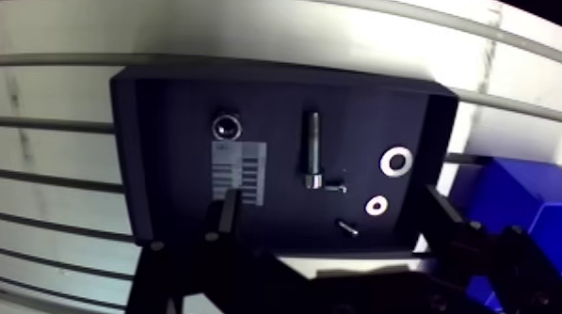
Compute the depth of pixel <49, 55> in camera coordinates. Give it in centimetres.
Looks like 21 centimeters.

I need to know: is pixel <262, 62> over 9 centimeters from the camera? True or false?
True

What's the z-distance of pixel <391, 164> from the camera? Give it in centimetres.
The depth is 25 centimeters.

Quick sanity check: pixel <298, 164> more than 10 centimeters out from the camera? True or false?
True

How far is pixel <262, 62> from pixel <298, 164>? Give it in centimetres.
Looks like 7 centimeters.

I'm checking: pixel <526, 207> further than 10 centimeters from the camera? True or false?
True

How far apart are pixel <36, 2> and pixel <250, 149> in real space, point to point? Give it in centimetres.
My estimate is 18 centimeters.

